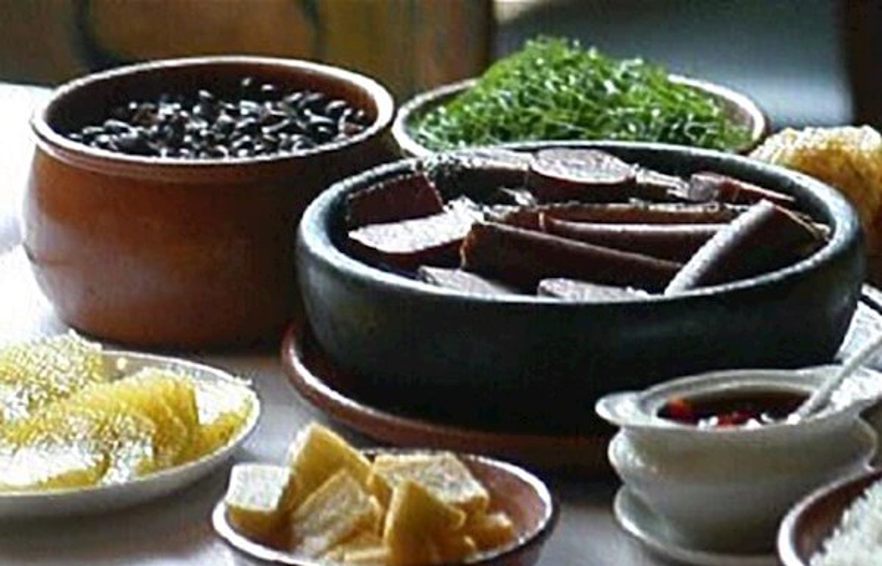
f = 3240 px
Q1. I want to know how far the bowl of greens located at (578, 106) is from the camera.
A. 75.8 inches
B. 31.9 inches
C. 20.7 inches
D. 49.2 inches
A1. A.

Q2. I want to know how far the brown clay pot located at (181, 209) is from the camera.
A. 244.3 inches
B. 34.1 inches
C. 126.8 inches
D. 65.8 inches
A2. D.

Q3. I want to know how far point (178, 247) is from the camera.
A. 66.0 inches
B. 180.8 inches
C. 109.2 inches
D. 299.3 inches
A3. A.

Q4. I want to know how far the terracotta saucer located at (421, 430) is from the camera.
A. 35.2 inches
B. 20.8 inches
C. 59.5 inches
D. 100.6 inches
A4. C.

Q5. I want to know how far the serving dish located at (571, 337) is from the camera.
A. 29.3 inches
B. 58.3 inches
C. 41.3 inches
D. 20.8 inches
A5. B.

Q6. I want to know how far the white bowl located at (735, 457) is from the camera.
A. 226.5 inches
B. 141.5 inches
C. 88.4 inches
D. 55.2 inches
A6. D.

